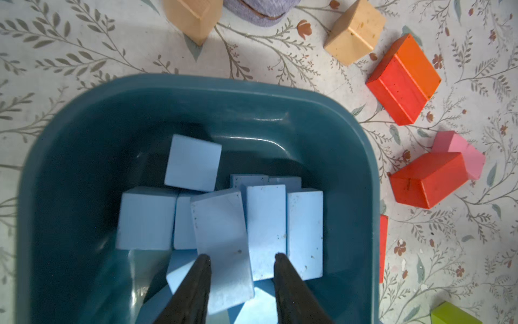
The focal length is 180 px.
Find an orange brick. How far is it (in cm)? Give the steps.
Pixel: (403, 81)
Opposite edges: (385, 55), (424, 105)
Apparent size = sqrt((424 - 385)^2 + (105 - 55)^2) = 63 px
Actual size ≈ 5.8 cm
Distance from the camera = focal length * actual size / apparent size = 180 * 5.8 / 63 = 16.6 cm
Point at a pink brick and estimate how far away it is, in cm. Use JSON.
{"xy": [448, 142], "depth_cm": 18.5}
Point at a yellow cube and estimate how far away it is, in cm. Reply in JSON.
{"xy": [355, 34], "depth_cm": 13.9}
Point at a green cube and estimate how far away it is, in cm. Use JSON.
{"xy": [446, 314], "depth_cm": 19.6}
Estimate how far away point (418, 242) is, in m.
0.19
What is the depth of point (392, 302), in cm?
18.6
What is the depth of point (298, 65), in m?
0.16
